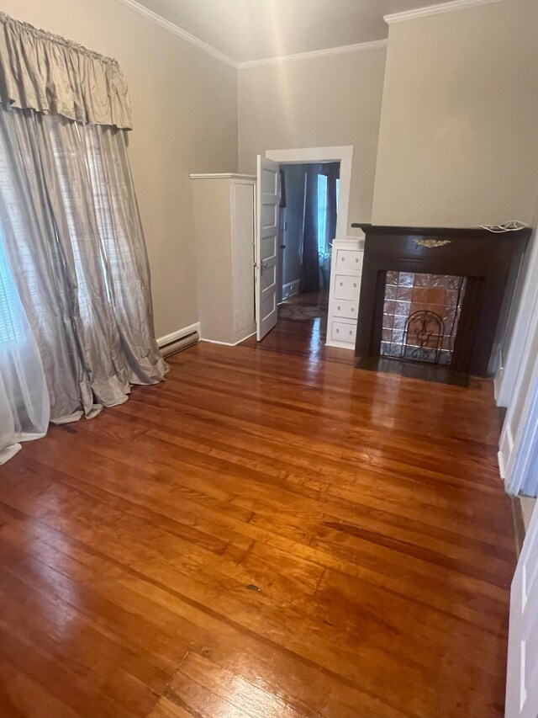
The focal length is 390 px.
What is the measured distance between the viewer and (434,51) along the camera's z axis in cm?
301

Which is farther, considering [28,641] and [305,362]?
[305,362]

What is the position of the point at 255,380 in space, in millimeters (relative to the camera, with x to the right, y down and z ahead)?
(-120, 183, 3375)

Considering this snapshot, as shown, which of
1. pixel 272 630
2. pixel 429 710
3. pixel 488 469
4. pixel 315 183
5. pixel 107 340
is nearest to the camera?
pixel 429 710

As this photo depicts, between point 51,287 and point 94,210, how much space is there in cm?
63

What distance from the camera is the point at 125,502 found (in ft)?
6.46

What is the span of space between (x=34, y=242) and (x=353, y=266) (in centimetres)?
278

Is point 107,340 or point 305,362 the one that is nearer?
point 107,340

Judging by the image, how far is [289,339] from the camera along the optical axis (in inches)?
173

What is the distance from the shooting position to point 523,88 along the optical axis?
2855 millimetres

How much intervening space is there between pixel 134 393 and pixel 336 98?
3.43 meters

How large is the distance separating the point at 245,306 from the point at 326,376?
1.33m

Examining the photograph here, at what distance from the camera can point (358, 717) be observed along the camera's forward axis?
1.14m

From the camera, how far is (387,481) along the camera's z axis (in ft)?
6.97

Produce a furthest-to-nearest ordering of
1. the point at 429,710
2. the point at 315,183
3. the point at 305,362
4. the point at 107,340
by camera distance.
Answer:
the point at 315,183
the point at 305,362
the point at 107,340
the point at 429,710

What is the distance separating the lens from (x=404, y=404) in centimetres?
296

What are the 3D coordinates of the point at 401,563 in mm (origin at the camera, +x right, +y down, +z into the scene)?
(556, 858, 1633)

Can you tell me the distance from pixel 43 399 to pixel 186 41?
3289 millimetres

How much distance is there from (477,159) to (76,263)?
123 inches

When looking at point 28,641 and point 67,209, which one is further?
point 67,209

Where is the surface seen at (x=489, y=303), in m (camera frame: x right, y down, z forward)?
(1.85, -0.46, 3.25)

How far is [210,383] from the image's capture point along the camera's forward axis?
3301 mm

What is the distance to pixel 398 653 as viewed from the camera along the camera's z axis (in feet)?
4.30
